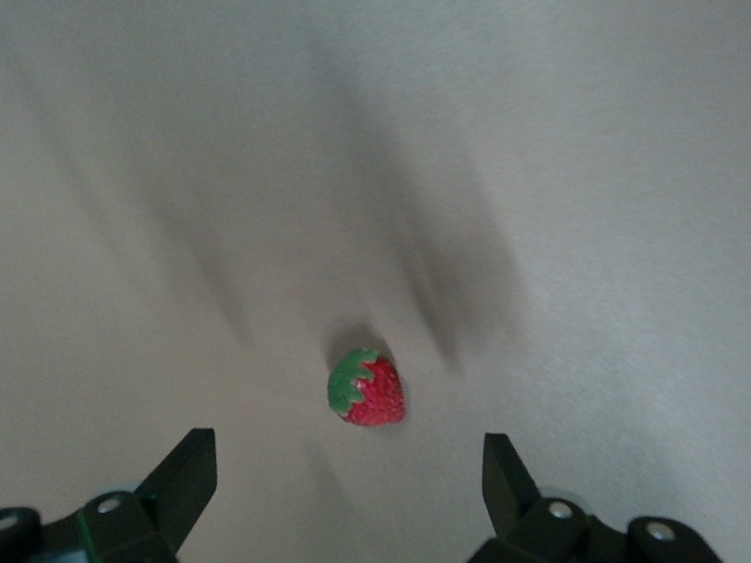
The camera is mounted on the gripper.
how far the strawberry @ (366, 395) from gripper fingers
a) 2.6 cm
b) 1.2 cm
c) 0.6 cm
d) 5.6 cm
a)
